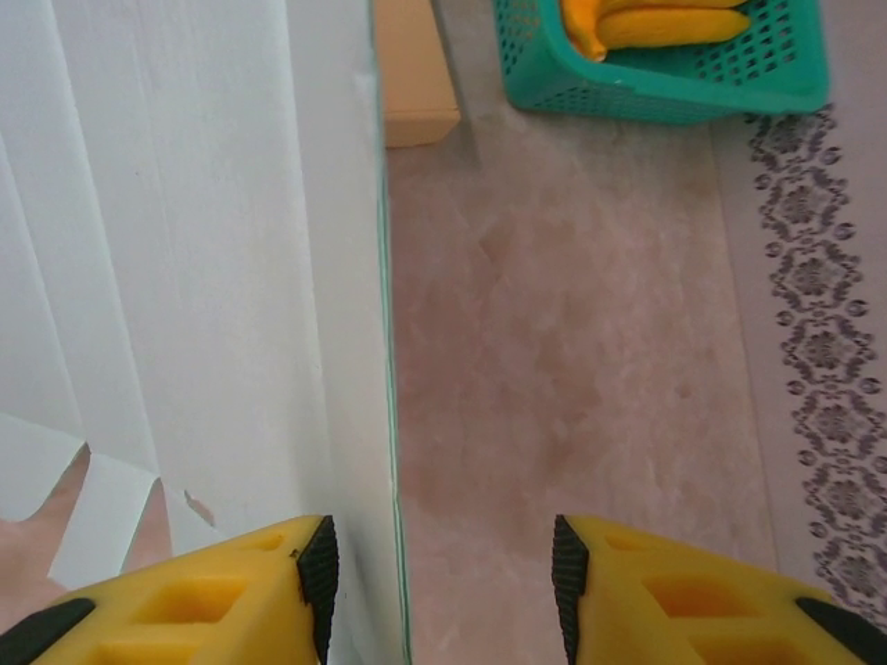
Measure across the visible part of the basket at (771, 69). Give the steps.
Real span ≈ 24.6 cm
Edge pixels: (501, 62), (825, 62)
Span in pixels = 825 − 501 = 324 px
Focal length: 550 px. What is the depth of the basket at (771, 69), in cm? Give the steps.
Distance from the camera = focal length × real span ÷ span in pixels = 550 × 24.6 ÷ 324 = 41.8 cm
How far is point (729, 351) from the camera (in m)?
0.486
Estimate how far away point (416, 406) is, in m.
0.360
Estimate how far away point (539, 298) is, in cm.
40.9
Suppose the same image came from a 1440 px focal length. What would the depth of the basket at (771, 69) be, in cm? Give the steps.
Distance from the camera = focal length × real span ÷ span in pixels = 1440 × 24.6 ÷ 324 = 109.3 cm
